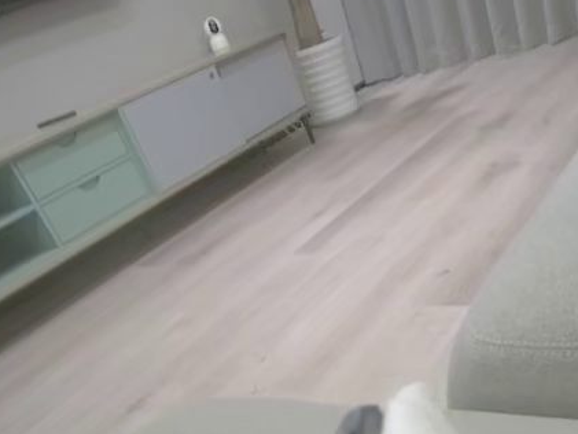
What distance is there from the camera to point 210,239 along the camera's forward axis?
2.45m

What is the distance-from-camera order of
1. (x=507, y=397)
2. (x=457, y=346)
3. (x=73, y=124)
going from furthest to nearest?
1. (x=73, y=124)
2. (x=457, y=346)
3. (x=507, y=397)

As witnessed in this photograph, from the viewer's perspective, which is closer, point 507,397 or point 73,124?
point 507,397

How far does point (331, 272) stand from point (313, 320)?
0.853ft

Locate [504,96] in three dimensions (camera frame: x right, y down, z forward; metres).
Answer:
(0.890, -0.493, 2.872)

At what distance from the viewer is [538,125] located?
2314 millimetres

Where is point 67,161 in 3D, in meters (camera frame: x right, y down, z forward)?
(-0.707, -0.163, 2.398)

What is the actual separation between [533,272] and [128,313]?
1.60 m

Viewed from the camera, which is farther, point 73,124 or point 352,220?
point 73,124

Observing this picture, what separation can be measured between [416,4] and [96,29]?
1.85 metres

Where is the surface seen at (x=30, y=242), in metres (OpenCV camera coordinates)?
(-0.825, 0.095, 2.341)

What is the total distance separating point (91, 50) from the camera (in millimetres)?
2923

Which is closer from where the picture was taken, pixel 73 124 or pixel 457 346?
pixel 457 346

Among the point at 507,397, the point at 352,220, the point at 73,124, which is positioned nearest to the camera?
the point at 507,397

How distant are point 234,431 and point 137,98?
222.6 cm

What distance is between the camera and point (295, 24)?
3.69 meters

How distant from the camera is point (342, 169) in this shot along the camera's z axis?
8.803 ft

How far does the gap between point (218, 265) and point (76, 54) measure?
1.19 metres

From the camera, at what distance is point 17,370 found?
1946 millimetres

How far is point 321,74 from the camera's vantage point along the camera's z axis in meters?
3.53

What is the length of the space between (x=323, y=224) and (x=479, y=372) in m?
1.59

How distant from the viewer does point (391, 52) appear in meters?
4.21

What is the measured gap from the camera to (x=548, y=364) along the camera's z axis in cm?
51.8
